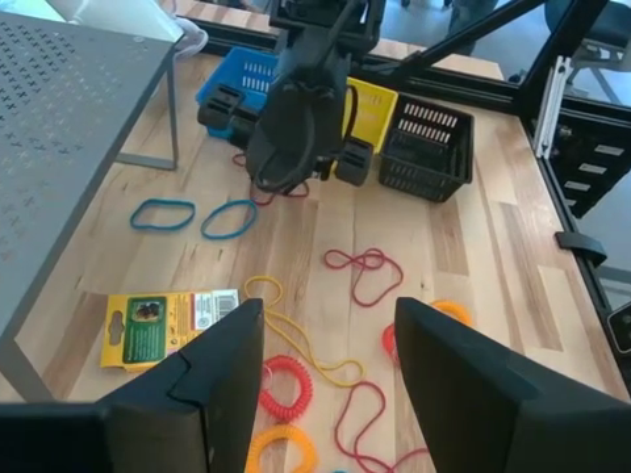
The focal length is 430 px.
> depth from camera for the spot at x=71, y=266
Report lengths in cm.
39.6 centimeters
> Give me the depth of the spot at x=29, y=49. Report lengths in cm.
34.9 centimeters
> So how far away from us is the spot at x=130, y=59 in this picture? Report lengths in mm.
365 millimeters
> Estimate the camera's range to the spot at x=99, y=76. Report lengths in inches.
13.4 inches
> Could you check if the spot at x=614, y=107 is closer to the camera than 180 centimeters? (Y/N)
Y
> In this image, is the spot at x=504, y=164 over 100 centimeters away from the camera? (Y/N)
N
